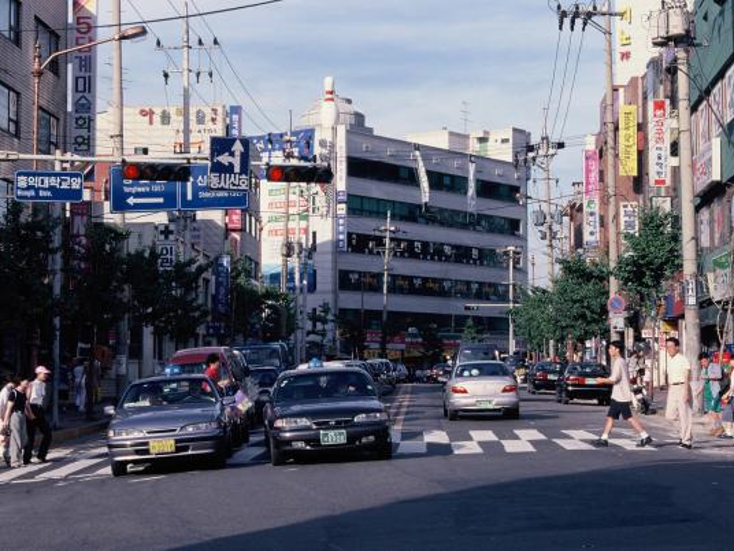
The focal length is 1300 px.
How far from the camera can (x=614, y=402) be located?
72.4 feet

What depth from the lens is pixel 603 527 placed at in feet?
38.8

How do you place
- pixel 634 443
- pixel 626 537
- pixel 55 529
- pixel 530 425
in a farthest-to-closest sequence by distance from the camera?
pixel 530 425 → pixel 634 443 → pixel 55 529 → pixel 626 537

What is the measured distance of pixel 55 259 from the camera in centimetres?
3319

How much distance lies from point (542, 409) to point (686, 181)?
33.9 feet

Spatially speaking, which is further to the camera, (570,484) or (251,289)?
(251,289)

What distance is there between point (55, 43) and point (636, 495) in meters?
36.4

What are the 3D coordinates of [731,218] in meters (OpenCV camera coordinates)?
(11.72, -1.83, 41.59)

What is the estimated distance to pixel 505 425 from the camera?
29.5 metres

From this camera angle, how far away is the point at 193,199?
3579cm

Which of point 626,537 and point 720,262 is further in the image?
point 720,262

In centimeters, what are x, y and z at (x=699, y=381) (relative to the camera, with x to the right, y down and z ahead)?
(828, 265, 3228)

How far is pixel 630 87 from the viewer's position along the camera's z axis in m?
71.0

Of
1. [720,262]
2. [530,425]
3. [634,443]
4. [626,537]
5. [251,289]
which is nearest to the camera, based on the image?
[626,537]

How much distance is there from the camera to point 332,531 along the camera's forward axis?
1222 cm

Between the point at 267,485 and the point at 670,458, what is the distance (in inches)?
253

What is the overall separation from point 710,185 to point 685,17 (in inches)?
480

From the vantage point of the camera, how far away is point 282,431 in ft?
64.2

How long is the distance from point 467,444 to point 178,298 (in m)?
26.1

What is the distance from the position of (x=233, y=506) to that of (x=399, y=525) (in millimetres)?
2885

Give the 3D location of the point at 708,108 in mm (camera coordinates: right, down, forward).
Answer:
(11626, -5662, 44060)

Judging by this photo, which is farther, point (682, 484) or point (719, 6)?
point (719, 6)

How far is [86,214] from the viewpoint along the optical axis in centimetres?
3748
